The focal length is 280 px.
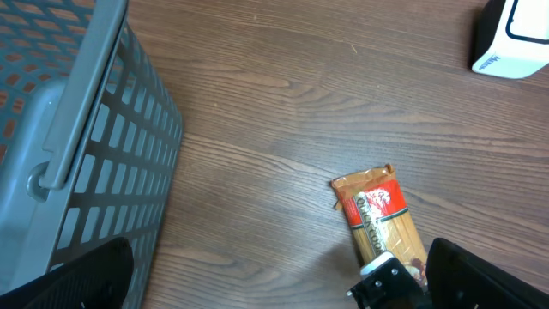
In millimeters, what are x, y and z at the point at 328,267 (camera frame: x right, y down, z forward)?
(76, 160, 398)

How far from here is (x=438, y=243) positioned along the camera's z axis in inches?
3.47

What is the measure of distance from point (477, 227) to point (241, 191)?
0.353 m

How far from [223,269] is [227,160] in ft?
0.514

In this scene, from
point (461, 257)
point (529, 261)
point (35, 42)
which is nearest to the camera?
point (461, 257)

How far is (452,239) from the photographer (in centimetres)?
40.4

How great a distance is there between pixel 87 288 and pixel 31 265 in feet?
0.404

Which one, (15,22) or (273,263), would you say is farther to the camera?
(273,263)

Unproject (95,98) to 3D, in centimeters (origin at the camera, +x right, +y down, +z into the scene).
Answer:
(-10.8, -3.4, 16.6)

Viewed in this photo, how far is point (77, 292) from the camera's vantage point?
6.6 cm

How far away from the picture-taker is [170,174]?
38.2 centimetres

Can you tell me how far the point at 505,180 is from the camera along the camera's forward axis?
41.8 cm

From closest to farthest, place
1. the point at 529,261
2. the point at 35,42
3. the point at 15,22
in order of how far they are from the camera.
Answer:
the point at 15,22
the point at 35,42
the point at 529,261

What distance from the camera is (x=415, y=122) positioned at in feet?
1.425

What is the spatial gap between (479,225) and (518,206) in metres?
0.067

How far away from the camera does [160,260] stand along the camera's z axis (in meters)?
0.400

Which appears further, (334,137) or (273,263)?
(334,137)

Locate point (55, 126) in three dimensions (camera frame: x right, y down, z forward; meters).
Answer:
(-0.125, -0.016, 0.156)

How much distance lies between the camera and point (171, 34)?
0.462m

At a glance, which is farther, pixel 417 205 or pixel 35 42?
pixel 417 205

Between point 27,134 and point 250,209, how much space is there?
348mm

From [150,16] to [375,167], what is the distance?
44.4 centimetres

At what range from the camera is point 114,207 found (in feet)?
0.788
